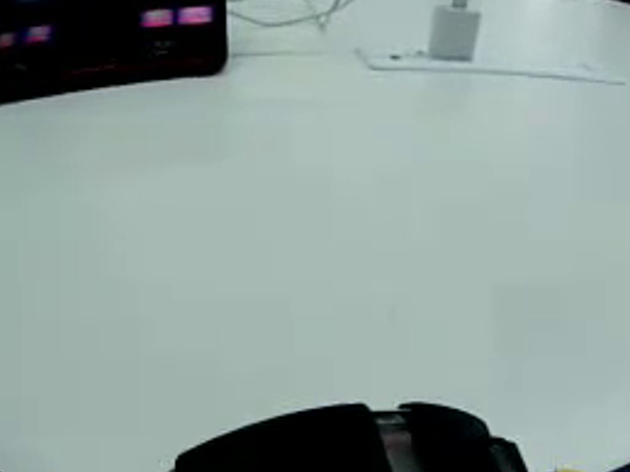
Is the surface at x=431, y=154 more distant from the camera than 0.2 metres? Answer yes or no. yes
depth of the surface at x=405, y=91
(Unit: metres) Close to 0.412 metres.
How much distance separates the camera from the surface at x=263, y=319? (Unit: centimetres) Looks like 21.4 centimetres.
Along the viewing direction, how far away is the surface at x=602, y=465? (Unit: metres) Its depth is about 0.158 metres.
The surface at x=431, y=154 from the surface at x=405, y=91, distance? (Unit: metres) Approximately 0.106 metres.
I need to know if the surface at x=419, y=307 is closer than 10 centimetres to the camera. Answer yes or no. no
